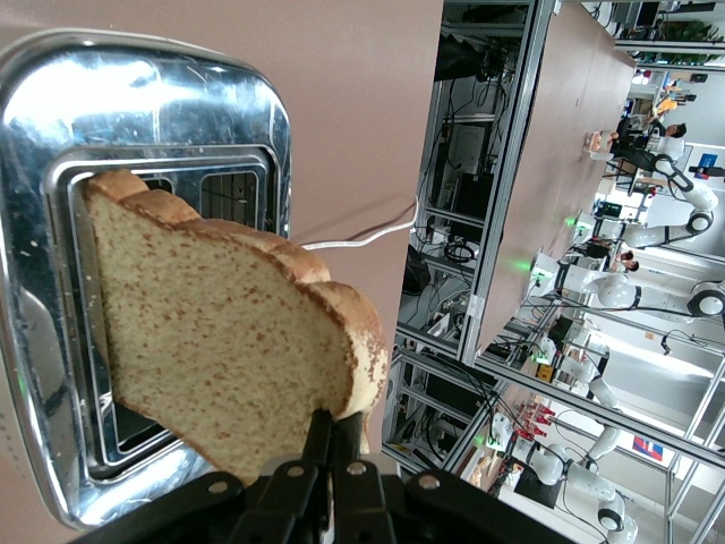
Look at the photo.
Operator: How far back from the lens is the surface at column 364, row 428? A rough figure will do.
Robot: about 154 mm
Operator: Find the distance between the bread at pixel column 221, row 340 and the camera. A rough figure will do.
Robot: about 172 mm
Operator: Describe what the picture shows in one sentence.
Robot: A black gripper holds a slice of bread at the slot of a shiny metal toaster on a tabletop, with several white robot arms and metal frames in the background.
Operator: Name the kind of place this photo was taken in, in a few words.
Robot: A robotics lab
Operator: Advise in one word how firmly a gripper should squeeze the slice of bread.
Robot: Gently
Operator: Verify: the surface at column 75, row 24 has smaller depth from the camera than the surface at column 320, row 320. Return a boolean.
Robot: false
Operator: Checking: how far is the surface at column 364, row 428 from the bread at pixel column 221, row 340? A rough figure will do.
Robot: about 65 mm
